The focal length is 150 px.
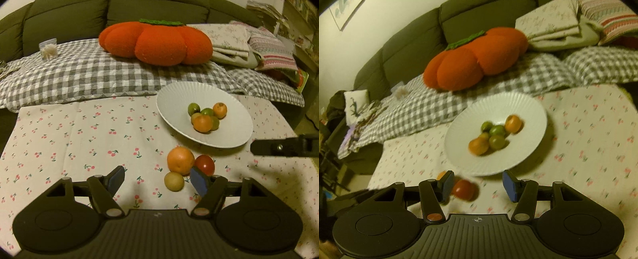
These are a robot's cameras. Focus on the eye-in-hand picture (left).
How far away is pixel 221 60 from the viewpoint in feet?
1.712

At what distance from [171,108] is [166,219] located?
26.2 cm

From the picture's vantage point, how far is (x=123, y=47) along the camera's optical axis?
0.314 metres

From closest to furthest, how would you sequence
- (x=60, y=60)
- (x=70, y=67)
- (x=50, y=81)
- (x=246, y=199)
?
1. (x=246, y=199)
2. (x=50, y=81)
3. (x=70, y=67)
4. (x=60, y=60)

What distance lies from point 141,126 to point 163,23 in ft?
1.044

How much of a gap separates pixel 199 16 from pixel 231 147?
2.732 ft

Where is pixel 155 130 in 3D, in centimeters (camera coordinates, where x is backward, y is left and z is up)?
(-28.1, 0.5, 0.6)

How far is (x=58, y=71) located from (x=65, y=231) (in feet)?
1.311

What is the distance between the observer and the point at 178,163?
20.4cm

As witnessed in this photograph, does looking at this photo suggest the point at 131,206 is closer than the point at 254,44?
Yes

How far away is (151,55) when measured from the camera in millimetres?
311

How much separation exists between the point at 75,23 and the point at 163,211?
3.001ft

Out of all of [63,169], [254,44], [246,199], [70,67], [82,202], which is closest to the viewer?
[246,199]

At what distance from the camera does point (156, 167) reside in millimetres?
225

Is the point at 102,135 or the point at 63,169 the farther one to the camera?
the point at 102,135

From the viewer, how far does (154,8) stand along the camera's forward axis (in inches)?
23.71

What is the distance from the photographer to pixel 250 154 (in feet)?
0.861

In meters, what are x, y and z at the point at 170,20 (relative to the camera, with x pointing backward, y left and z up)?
(-0.644, -0.072, 0.627)

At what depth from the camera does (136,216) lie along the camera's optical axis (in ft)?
0.188

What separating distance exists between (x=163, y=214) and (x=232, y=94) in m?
0.417

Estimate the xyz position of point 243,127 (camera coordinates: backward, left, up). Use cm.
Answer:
(-27.4, -17.9, 1.5)

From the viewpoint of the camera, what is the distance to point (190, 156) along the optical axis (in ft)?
0.682

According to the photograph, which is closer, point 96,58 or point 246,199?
point 246,199
